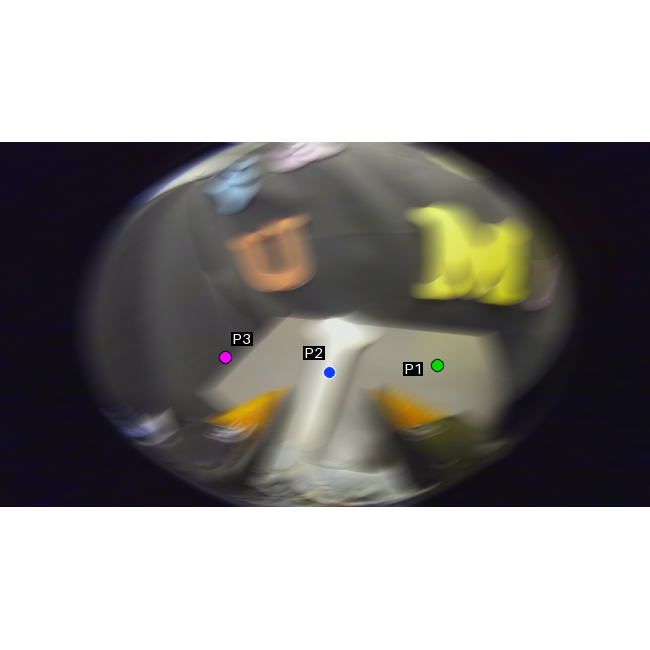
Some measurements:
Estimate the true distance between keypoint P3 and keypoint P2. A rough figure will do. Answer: ~634 millimetres.
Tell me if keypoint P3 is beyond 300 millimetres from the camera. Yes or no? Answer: Yes.
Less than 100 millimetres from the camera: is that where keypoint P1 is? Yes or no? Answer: No.
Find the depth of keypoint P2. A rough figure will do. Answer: ~185 millimetres.
